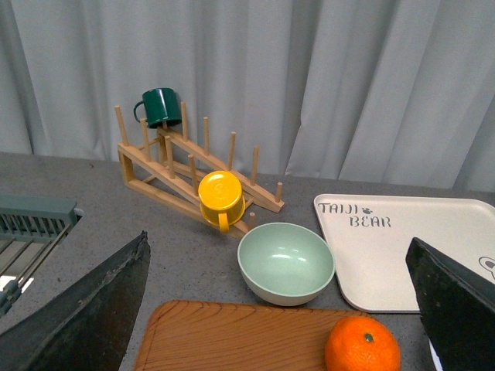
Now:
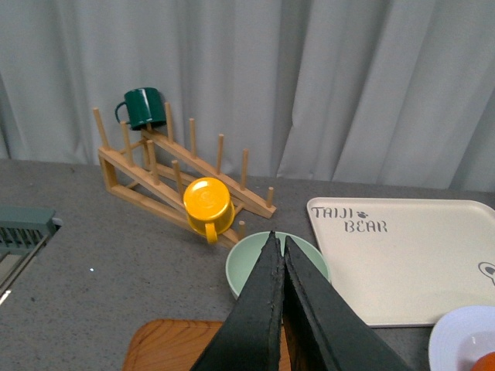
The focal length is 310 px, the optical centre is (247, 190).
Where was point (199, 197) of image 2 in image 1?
[214, 188]
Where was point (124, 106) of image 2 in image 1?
[142, 105]
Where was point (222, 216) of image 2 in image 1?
[234, 207]
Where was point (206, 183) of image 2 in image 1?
[220, 176]
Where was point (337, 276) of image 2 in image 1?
[342, 266]
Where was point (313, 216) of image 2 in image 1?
[320, 211]
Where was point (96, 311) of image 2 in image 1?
hidden
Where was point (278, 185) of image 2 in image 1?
[286, 182]
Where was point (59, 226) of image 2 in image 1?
[80, 216]
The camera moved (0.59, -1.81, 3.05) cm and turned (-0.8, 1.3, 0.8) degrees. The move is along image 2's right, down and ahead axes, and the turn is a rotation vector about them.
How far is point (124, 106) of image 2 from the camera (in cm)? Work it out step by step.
Same point in image 1: (142, 105)
Lens distortion: small
With the camera's turn undone = (142, 105) rotated by (0.8, -1.3, -0.8) degrees = (132, 101)
Shift in x = 132 - 124 = 8 px, too small to triangulate
Estimated depth ~ 61.4 cm
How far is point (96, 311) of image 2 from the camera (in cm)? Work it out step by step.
Same point in image 1: hidden, so can't triangulate
Estimated depth ~ 39.5 cm
